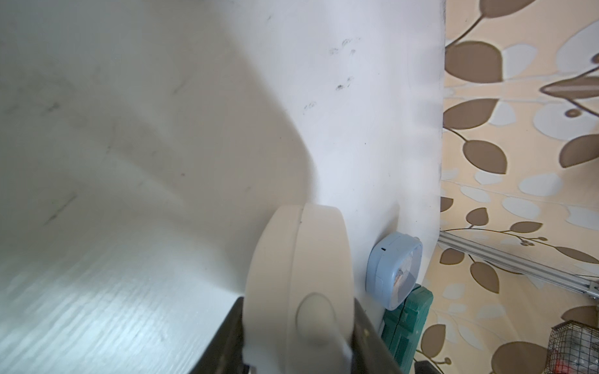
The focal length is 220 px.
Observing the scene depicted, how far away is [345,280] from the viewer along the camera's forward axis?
7.9cm

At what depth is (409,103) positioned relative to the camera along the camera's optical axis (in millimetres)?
293

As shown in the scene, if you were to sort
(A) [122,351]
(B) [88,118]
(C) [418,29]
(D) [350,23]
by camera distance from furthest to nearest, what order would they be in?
1. (C) [418,29]
2. (D) [350,23]
3. (A) [122,351]
4. (B) [88,118]

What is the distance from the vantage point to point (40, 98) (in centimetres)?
6.4

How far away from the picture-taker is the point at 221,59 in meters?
0.100

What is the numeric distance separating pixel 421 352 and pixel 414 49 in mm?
829

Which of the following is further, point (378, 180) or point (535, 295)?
point (535, 295)

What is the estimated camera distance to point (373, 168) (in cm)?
25.3

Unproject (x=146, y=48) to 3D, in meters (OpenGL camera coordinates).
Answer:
(-0.057, 0.048, -0.080)

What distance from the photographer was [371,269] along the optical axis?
30.5 cm

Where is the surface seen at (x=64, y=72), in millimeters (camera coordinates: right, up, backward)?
(-73, 34, -66)

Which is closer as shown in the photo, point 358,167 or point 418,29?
point 358,167

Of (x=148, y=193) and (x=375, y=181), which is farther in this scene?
(x=375, y=181)

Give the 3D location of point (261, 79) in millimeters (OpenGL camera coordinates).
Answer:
(-21, 55, -118)

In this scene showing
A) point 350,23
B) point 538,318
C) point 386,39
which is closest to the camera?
point 350,23

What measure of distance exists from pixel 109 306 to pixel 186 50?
0.106 metres

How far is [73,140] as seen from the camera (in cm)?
7.1

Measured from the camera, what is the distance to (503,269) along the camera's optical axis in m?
0.730

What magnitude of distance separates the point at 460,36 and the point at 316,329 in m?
0.471

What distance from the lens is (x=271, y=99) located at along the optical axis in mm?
126

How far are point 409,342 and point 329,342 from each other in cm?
48.8

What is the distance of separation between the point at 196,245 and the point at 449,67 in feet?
1.621

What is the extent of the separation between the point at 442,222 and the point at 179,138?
0.908 metres
